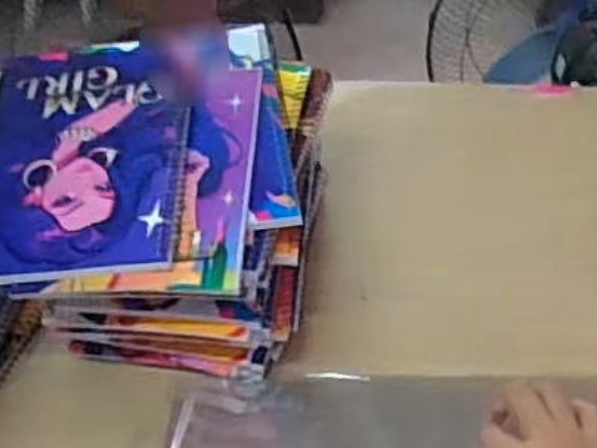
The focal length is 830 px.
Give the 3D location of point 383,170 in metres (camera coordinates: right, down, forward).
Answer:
(0.082, -0.051, 0.798)

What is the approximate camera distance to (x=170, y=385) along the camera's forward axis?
0.67 meters

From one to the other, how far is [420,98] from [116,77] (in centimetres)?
36.3

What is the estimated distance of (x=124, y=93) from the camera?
62.6 cm

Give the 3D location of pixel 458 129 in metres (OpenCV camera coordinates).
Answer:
(0.166, -0.098, 0.848)

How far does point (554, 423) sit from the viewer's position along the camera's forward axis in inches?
20.65

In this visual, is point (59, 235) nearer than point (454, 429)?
Yes

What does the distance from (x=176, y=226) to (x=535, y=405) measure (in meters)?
0.26

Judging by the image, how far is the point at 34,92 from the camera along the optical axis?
62.9 centimetres

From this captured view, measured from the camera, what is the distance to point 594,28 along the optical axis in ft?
3.46

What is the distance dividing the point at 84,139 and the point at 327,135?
0.947ft

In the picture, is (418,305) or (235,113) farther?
(418,305)

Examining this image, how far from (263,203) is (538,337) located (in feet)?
0.83

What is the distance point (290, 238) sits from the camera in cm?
58.8

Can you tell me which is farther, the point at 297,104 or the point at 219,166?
the point at 297,104

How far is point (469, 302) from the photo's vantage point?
2.220 ft

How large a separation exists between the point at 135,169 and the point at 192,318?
0.367ft

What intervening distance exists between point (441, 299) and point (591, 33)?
543 millimetres

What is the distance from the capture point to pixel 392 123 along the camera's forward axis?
849 millimetres

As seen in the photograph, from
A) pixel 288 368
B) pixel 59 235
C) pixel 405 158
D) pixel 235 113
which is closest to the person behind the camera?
pixel 59 235

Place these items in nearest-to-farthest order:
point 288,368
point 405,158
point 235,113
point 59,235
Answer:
point 59,235 → point 235,113 → point 288,368 → point 405,158

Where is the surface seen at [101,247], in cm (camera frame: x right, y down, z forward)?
(-12.4, 1.5, 53.2)

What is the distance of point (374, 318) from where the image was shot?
690 millimetres
